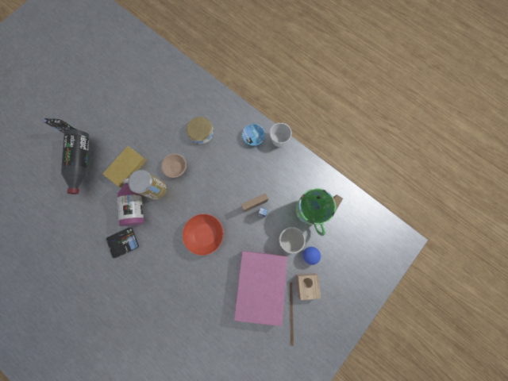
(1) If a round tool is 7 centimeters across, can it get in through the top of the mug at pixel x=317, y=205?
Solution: Yes
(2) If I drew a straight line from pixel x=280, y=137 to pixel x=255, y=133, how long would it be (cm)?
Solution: 8 centimeters
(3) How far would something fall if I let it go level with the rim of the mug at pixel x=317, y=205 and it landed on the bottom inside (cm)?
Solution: 11 centimeters
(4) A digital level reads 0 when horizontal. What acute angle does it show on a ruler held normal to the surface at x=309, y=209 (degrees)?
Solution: 90°
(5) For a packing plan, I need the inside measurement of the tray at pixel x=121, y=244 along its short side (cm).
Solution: 7 centimeters
